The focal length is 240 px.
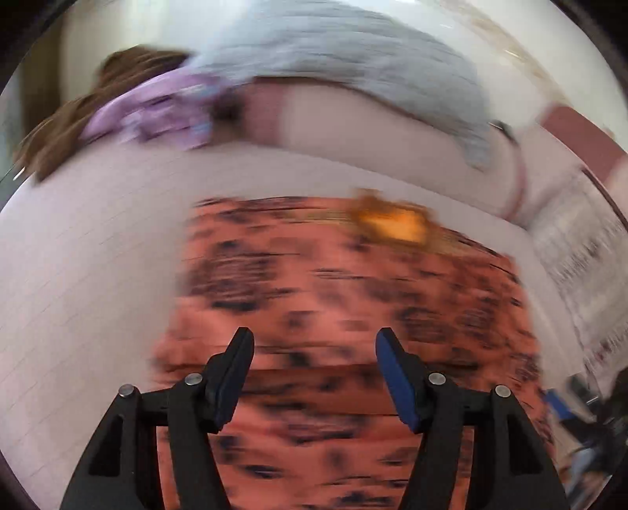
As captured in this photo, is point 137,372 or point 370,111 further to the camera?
point 370,111

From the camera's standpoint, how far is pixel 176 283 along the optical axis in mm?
195

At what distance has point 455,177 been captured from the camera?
0.466 metres

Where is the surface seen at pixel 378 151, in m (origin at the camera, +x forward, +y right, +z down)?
(0.442, 0.132, -0.233)

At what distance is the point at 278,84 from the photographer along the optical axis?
365 mm

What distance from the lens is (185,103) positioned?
0.297 m

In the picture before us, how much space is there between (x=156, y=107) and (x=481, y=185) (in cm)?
70.7

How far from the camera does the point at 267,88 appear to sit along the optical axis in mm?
373

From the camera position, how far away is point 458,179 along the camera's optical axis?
18.40 inches

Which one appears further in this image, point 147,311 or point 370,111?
point 370,111

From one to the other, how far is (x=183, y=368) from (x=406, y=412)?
5.25 inches

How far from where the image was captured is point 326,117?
15.79 inches

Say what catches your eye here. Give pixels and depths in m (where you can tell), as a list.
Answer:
- lilac garment (156,105): 0.275 m
- pale quilted bed (94,251)
- grey quilted blanket (353,74): 0.315 m

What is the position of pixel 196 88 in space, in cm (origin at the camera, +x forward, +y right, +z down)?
(28.6, -19.5, -29.6)

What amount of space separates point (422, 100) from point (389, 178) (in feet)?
0.562

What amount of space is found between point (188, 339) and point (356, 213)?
0.244 m

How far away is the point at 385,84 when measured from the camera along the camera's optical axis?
1.047 ft

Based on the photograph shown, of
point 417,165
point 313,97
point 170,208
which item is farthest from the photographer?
point 417,165
